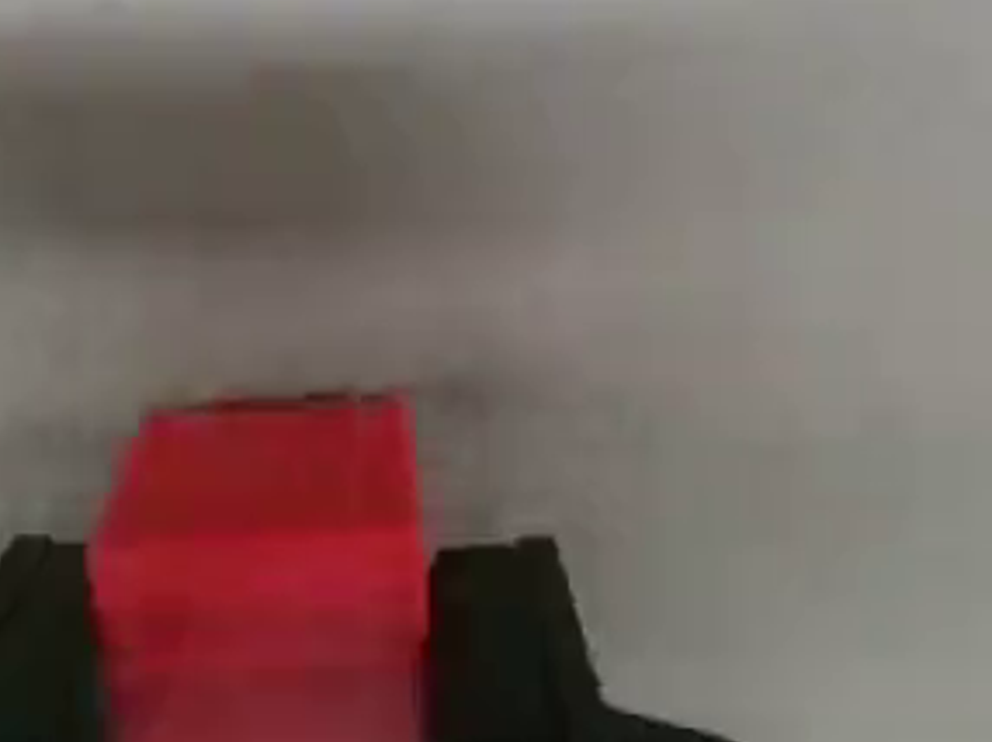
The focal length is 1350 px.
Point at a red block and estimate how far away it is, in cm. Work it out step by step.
Location: (258, 549)
Edge pixels: (98, 625), (423, 602)
Size in the image = sqrt((423 - 98)^2 + (625 - 602)^2) = 326 px
Real size: about 3.1 cm
Distance from the camera = focal length * real size / size in the image = 1350 * 3.1 / 326 = 12.8 cm
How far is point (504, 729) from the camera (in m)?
0.110
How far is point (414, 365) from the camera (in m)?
0.183
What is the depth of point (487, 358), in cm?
18.3
